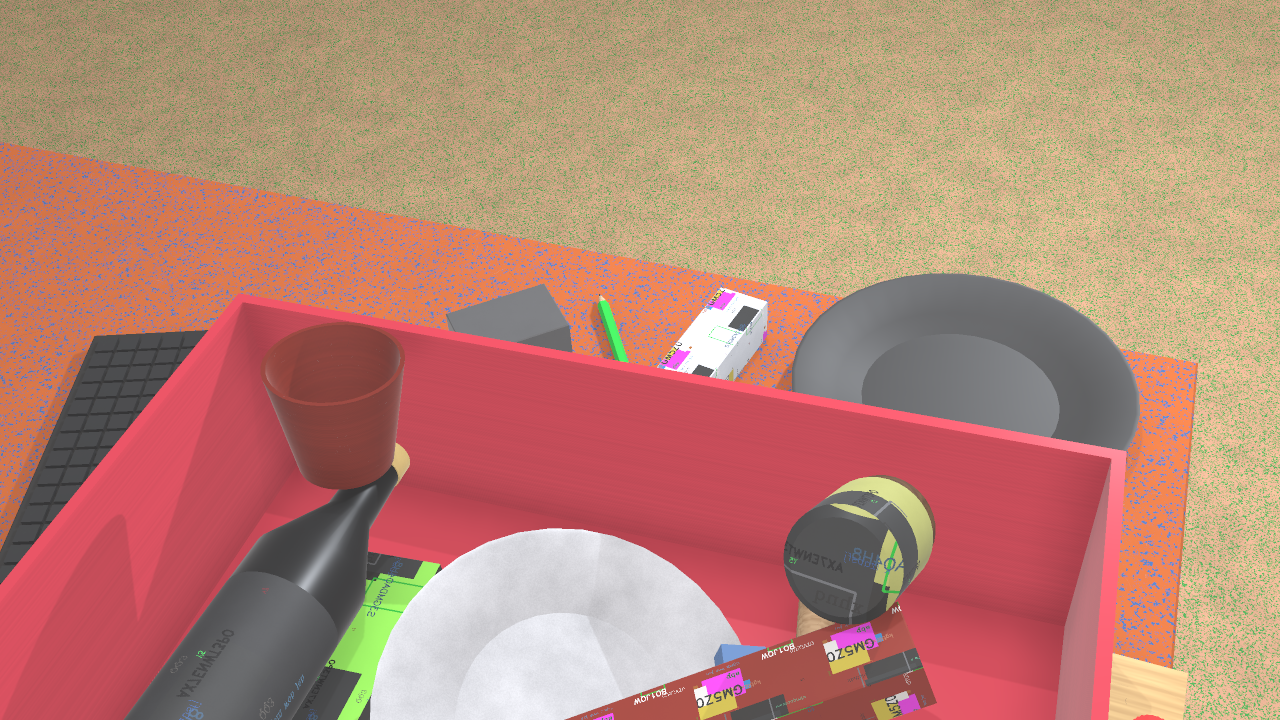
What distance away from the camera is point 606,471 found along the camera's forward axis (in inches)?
36.19

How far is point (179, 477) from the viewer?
88.0 cm

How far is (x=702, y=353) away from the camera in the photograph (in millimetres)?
1043

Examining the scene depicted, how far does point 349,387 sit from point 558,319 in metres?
0.20

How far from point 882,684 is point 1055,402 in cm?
42.1

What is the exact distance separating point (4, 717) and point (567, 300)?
0.57 meters

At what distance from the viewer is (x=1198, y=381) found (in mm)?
1883

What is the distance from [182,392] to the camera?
867 mm

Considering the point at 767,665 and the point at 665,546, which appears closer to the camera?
the point at 767,665

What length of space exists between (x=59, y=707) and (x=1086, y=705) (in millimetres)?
600

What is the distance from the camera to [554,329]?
3.294 ft

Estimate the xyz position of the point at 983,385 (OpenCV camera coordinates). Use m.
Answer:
(0.276, 0.020, 1.049)

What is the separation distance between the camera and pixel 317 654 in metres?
0.75

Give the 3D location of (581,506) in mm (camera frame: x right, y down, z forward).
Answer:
(-43, 107, 956)

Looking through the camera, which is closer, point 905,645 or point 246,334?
point 905,645

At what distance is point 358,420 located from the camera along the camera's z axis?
804 millimetres

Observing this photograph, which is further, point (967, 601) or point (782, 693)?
point (967, 601)
